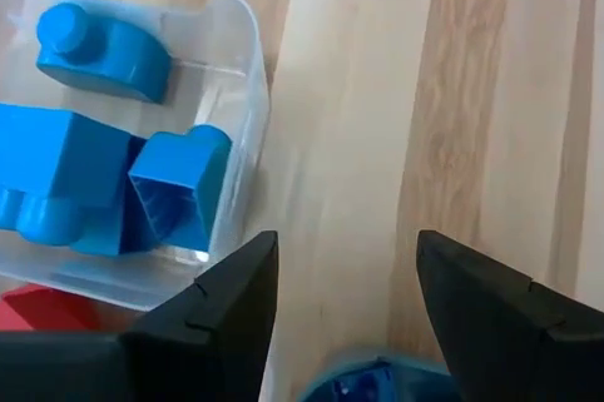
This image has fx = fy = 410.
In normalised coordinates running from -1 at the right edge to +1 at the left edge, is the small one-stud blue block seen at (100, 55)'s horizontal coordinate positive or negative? positive
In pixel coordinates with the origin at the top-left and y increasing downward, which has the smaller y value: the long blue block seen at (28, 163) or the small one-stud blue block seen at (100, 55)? the small one-stud blue block
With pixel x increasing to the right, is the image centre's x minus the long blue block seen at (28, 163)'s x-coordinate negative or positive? positive
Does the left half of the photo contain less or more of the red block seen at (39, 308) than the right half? more
